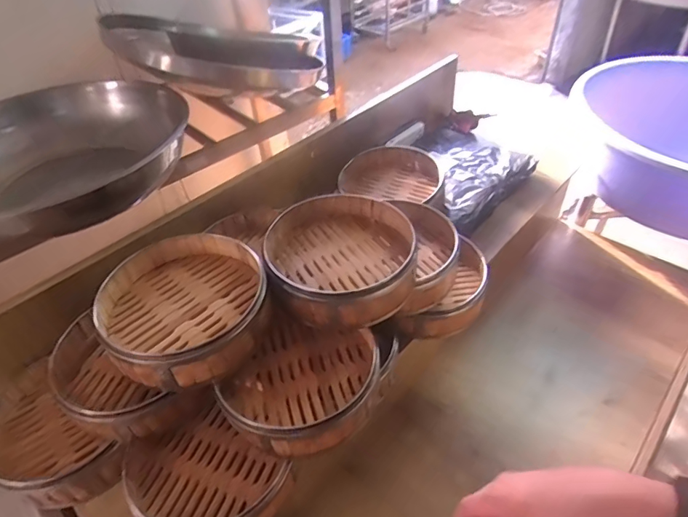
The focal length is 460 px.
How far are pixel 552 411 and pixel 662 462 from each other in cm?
92.7

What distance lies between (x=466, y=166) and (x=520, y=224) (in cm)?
21.2

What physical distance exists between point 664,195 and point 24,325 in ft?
4.036

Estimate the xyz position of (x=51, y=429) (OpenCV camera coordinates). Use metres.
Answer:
(-0.409, 0.239, 0.649)

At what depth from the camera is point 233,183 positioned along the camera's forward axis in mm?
879

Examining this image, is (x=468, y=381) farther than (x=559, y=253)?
No

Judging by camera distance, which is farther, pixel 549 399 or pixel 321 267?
pixel 549 399

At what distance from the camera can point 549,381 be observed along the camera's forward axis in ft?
3.131

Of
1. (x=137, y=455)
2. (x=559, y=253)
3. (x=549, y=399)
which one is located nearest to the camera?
(x=137, y=455)

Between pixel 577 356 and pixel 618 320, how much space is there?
0.159 m

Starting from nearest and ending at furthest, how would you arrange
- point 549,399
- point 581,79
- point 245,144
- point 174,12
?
point 549,399 → point 245,144 → point 174,12 → point 581,79

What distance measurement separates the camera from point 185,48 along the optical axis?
1070 mm

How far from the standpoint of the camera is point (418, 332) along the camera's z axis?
0.764 m

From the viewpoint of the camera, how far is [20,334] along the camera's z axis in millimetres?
700

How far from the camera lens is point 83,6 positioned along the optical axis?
105.1cm

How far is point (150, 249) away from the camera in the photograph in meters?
0.674

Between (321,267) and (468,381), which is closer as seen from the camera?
(321,267)

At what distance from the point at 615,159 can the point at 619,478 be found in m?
0.846

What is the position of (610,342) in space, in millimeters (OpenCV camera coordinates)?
(576, 181, 1004)

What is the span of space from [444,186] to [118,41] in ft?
2.340

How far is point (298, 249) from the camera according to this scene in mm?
694

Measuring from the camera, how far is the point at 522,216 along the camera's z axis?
1018 millimetres

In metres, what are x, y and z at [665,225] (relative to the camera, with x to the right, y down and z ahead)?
(0.783, -0.080, 1.131)
